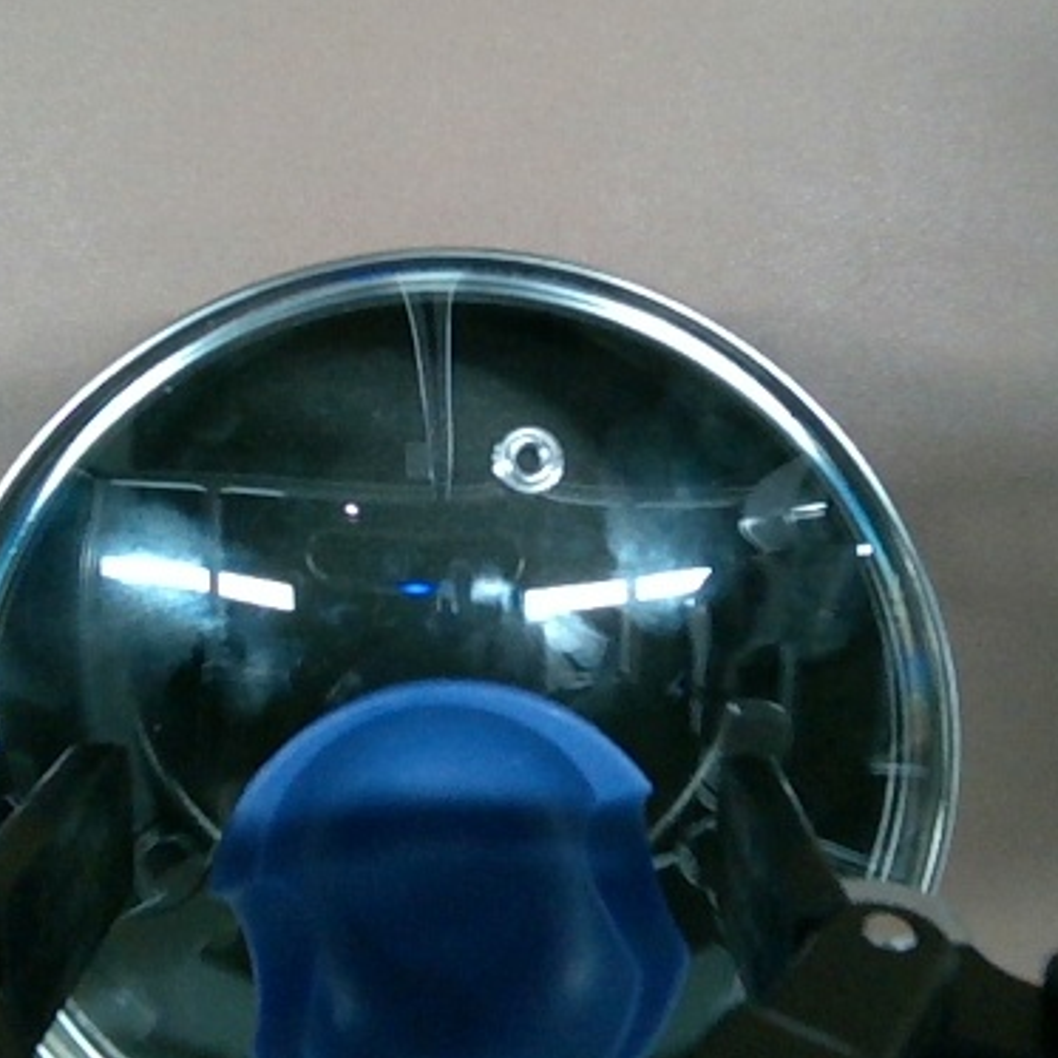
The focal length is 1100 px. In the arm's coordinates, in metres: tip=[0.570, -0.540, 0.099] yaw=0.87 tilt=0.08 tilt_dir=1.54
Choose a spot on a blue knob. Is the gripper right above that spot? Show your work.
Blue knob: pixel (432, 866)
Where the gripper would land: (424, 824)
Offset right in the picture ≈ 0.001 m
Offset up in the picture ≈ 0.008 m (measured parallel to the ground, though from here the point appears below the landing spot)
Picture right, in the arm's axes = (cos(yaw), sin(yaw)) = (cos(0.87), sin(0.87)) = (0.645, 0.764)
Picture up, in the arm's axes = (-sin(yaw), cos(yaw)) = (-0.764, 0.645)
Move = offset right × picture right + offset up × picture up = 0.001 × (0.645, 0.764) + 0.008 × (-0.764, 0.645) = (-0.005, 0.006) m
Target = tip + move = (0.570, -0.540) + (-0.005, 0.006) = (0.565, -0.534) m
Length of the move = √((-0.005)² + 0.006²) = 0.008 m
Lined up (within 0.02 m)? 0.008 < 0.02, so yes
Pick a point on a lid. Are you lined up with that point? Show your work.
Lid: pixel (392, 469)
Where the gripper would land: (424, 824)
Offset right in the picture ≈ -0.005 m
Offset up in the picture ≈ 0.051 m
Picture right, in the arm's axes = (cos(yaw), sin(yaw)) = (cos(0.87), sin(0.87)) = (0.645, 0.764)
Picture up, in the arm's axes = (-sin(yaw), cos(yaw)) = (-0.764, 0.645)
Move = offset right × picture right + offset up × picture up = -0.005 × (0.645, 0.764) + 0.051 × (-0.764, 0.645) = (-0.042, 0.029) m
Target = tip + move = (0.570, -0.540) + (-0.042, 0.029) = (0.528, -0.511) m
Length of the move = √((-0.042)² + 0.029²) = 0.051 m
Lined up (within 0.02 m)? 0.051 ≥ 0.02, so no
